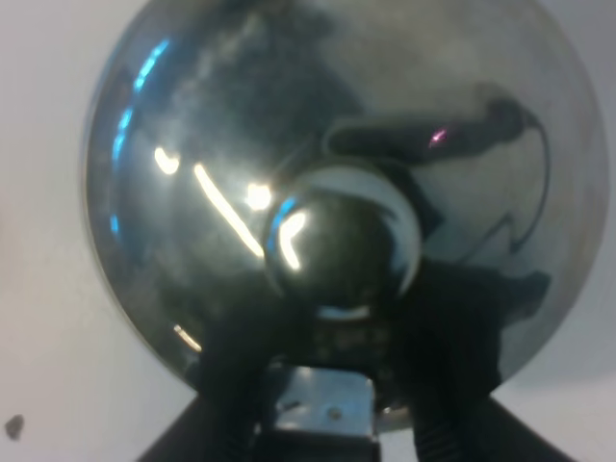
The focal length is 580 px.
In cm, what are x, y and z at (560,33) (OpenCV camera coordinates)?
(7.6, -6.0, 17.9)

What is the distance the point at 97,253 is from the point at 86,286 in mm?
12

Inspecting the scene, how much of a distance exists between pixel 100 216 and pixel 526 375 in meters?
0.14

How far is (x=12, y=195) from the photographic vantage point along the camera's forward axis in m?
0.18

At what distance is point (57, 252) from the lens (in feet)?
0.60

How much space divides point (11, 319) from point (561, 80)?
7.25 inches

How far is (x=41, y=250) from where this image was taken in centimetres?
18.2

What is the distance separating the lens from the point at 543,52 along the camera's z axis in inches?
6.97

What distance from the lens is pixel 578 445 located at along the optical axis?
0.20m

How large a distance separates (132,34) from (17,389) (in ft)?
0.38

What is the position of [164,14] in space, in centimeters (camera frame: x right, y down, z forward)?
(-4.2, -6.2, 17.0)

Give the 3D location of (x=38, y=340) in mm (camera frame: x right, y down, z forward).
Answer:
(-85, 34, 186)

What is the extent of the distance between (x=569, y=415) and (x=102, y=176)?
6.63 inches

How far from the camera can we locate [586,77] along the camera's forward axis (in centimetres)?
18.1

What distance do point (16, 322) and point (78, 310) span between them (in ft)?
0.06

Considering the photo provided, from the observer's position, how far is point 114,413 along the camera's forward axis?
19.1 centimetres

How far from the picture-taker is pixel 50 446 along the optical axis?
0.19 m

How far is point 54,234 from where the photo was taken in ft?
0.59
